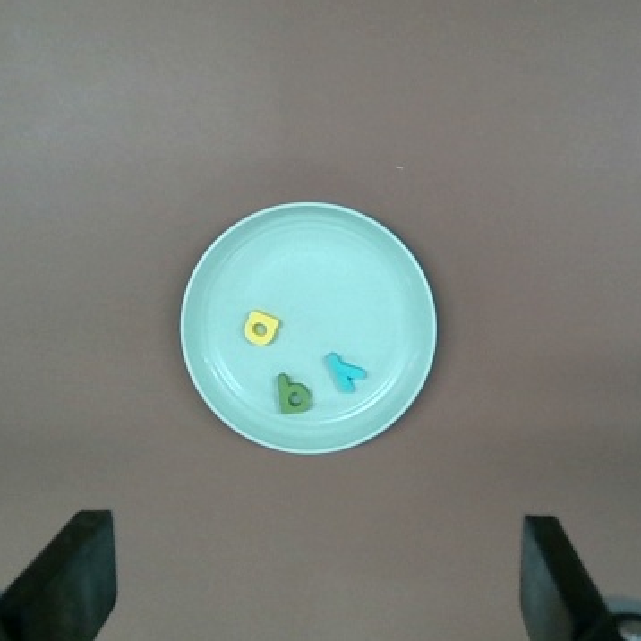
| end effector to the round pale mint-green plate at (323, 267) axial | 39.5 centimetres |
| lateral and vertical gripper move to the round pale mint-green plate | 2.3 centimetres left, 2.3 centimetres up |
